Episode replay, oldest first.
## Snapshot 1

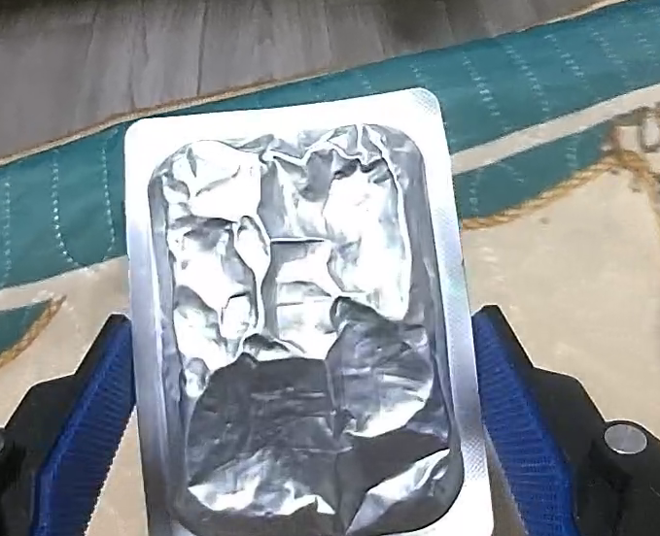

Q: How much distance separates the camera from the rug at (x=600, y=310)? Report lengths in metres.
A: 0.179 m
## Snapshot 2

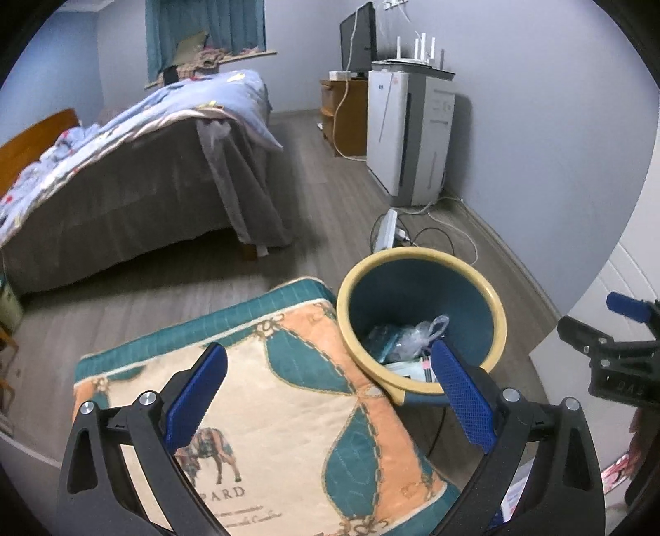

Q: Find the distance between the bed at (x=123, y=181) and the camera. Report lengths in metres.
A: 0.530 m
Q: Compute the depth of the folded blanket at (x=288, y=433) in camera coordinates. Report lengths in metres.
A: 0.253 m
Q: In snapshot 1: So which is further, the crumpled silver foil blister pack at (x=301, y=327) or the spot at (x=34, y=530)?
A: the crumpled silver foil blister pack at (x=301, y=327)
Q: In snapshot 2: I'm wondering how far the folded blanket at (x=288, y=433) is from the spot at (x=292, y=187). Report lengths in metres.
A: 1.109 m
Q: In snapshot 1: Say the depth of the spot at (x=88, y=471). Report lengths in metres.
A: 0.087 m
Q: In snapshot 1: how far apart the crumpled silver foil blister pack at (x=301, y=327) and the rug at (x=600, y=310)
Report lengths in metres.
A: 0.114 m
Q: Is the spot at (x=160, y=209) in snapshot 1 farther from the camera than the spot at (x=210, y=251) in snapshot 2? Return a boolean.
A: false
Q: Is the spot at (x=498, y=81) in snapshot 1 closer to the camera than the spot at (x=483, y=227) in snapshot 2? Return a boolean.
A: true
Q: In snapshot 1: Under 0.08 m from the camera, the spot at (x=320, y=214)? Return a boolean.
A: false
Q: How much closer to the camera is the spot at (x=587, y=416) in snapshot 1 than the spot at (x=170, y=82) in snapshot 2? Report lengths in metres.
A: 1.754 m
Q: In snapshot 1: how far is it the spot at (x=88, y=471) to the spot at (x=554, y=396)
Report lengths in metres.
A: 0.075 m
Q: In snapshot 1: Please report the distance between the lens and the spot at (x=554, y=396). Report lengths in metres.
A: 0.091 m
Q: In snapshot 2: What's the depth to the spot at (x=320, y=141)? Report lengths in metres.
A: 1.750 m
